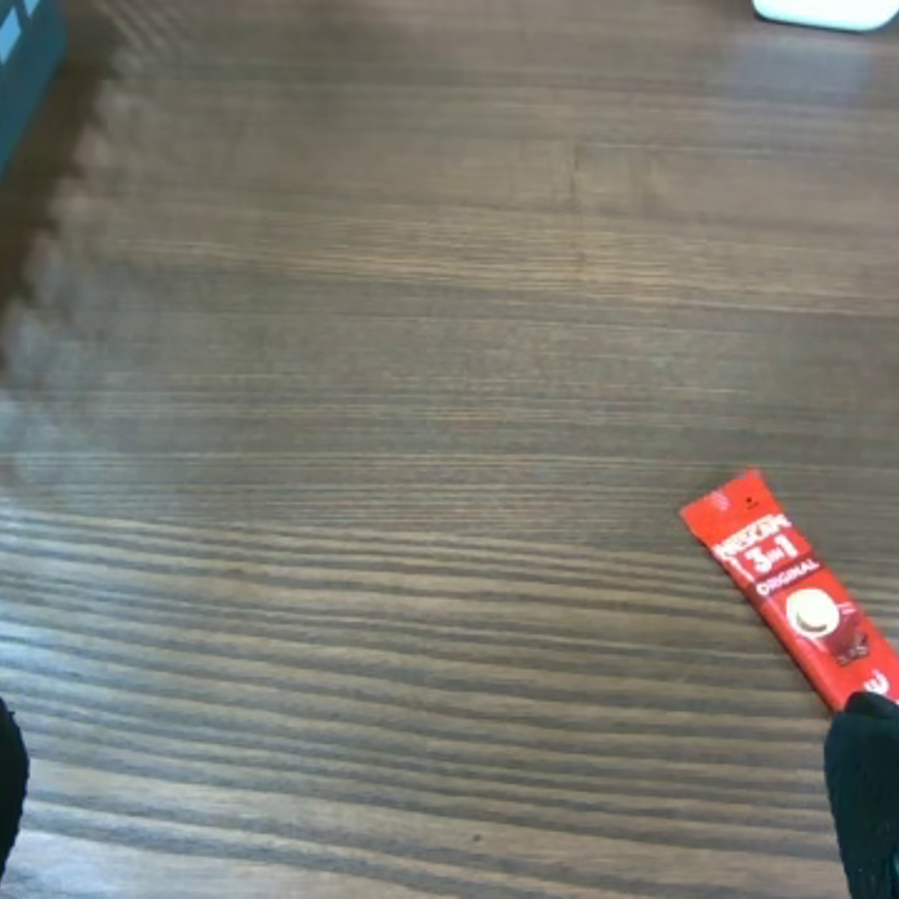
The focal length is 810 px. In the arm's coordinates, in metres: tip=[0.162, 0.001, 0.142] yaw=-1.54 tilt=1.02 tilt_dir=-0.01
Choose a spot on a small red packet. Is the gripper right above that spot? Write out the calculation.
Small red packet: pixel (830, 635)
Going straight down, the gripper lands at: (388, 865)
Error right in the picture ≈ 0.142 m
Error up in the picture ≈ 0.068 m
Picture right, in the arm's axes = (cos(yaw), sin(yaw)) = (cos(-1.54), sin(-1.54)) = (0.031, -1.000)
Picture up, in the arm's axes = (-sin(yaw), cos(yaw)) = (1.000, 0.031)
Move = error right · picture right + error up · picture up = 0.142 · (0.031, -1.000) + 0.068 · (1.000, 0.031) = (0.072, -0.140) m
Goal = tip + move = (0.162, 0.001) + (0.072, -0.140) = (0.234, -0.139) m
Length of the move = √(0.072² + (-0.140)²) = 0.157 m
Lined up (within 0.02 m)? 0.157 ≥ 0.02, so no
